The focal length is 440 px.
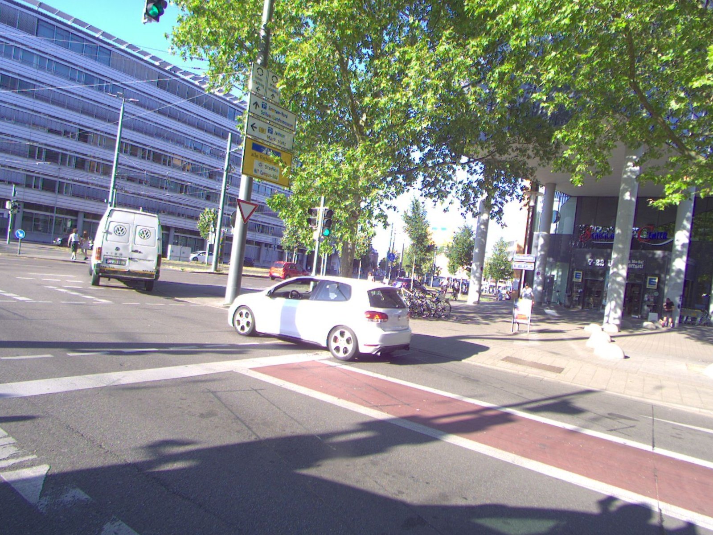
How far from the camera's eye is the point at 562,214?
39.4m

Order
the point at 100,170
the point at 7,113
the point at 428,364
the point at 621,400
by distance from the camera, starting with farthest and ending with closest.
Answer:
the point at 100,170, the point at 7,113, the point at 428,364, the point at 621,400

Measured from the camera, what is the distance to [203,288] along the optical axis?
2003 cm

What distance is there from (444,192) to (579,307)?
22.0 m

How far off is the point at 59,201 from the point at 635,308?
206 ft

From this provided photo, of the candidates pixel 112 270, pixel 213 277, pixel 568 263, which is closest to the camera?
pixel 112 270

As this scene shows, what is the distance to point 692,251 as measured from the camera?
32.4 metres

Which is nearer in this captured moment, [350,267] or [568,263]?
[350,267]

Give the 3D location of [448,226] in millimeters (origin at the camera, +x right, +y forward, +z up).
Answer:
(10359, 48772, 4370)

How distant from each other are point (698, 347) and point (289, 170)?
60.8ft

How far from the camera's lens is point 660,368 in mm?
10992

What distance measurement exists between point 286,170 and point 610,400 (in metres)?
11.5

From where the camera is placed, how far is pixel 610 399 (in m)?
7.29

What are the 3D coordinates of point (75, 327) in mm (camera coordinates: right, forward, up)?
(-4950, 7975, -1021)

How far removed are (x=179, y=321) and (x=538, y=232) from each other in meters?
35.7

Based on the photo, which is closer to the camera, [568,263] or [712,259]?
[712,259]

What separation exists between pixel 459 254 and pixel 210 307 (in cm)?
3466

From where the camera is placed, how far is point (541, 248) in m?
34.5

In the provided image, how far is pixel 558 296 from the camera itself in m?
39.1

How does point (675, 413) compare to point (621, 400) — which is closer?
point (675, 413)

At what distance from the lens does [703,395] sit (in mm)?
8034

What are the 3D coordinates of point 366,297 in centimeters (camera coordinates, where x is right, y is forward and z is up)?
(19, 801, -52)

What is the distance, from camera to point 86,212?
185 ft
